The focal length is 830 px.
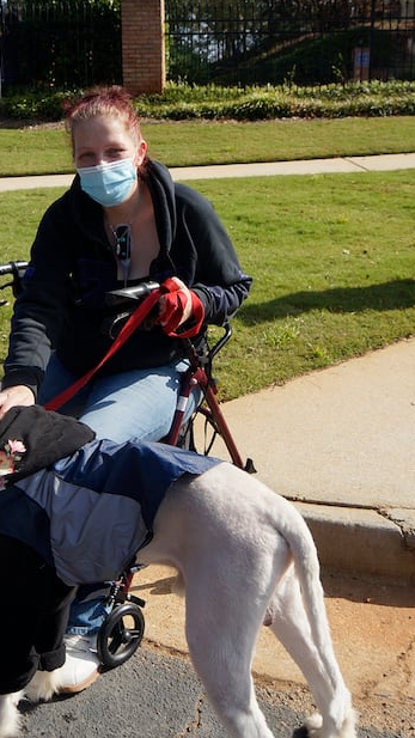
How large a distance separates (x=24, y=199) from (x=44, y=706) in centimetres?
725

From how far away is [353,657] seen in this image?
117 inches

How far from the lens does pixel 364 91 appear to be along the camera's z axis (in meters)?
16.4

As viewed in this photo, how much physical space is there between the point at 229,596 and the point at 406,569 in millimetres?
1479

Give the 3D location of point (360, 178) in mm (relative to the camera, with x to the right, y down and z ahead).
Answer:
(1831, -2279, 9821)

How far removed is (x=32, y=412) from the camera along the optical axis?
2443mm

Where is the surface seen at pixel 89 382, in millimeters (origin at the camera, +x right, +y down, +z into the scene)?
(-462, 48, 3248)

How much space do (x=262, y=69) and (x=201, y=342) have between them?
17.2 m

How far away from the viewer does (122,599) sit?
9.51 ft

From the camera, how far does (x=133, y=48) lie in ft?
52.5

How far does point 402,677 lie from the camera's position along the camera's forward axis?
9.42ft

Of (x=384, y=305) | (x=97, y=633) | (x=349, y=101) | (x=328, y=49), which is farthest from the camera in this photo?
(x=328, y=49)

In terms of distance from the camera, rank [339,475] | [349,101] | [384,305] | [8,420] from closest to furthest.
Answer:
[8,420]
[339,475]
[384,305]
[349,101]

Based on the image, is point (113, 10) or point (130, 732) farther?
point (113, 10)

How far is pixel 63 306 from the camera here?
3177mm

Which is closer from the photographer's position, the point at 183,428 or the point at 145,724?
the point at 145,724

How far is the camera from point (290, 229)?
7732mm

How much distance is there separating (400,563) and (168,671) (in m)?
1.03

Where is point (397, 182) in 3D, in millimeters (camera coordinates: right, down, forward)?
(2219, -2183, 9599)

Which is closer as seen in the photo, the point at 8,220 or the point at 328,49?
the point at 8,220

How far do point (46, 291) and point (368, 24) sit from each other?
66.6 ft

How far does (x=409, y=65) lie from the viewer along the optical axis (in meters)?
20.4

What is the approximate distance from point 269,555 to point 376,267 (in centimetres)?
484
